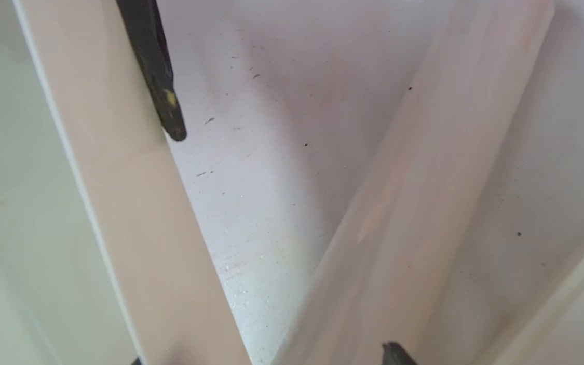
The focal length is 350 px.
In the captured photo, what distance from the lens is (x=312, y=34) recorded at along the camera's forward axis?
1.177 ft

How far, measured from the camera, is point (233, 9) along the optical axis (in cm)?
40.8

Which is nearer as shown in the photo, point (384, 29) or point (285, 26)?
point (384, 29)

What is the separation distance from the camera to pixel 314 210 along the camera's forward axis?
0.941 ft

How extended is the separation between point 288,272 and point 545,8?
0.284m

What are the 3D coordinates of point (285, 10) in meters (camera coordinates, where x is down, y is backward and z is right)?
(-0.181, -0.383, -0.008)

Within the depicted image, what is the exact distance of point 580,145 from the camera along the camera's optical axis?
0.828 ft

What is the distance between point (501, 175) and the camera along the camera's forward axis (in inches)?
10.16

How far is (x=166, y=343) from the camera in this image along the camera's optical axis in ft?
0.272

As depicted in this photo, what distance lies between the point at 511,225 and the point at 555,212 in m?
0.028

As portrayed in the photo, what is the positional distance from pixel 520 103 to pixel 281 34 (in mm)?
230

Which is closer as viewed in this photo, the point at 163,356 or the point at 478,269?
the point at 163,356

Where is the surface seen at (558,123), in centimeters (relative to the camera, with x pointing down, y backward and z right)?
(-4.1, -26.2, 19.3)

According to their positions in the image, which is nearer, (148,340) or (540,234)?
(148,340)

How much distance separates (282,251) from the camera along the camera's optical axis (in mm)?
281

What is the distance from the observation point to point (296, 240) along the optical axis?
28.1 centimetres

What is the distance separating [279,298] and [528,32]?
0.891ft
